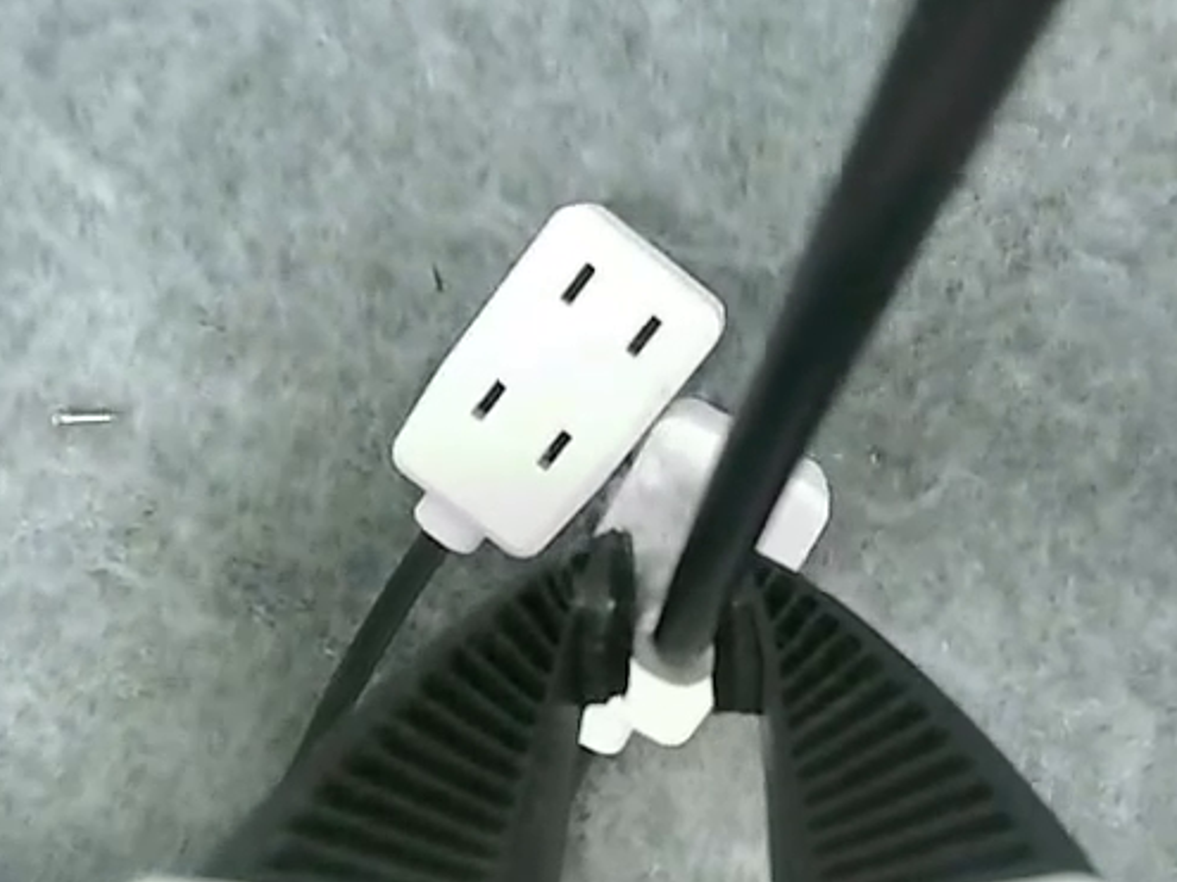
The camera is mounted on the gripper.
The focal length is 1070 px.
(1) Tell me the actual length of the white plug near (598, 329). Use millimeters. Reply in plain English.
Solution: I'd guess 59 millimetres.
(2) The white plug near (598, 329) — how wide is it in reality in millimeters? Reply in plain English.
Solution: roughly 29 millimetres
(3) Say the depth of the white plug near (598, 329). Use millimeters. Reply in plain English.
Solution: The camera is 155 millimetres from the white plug near (598, 329).
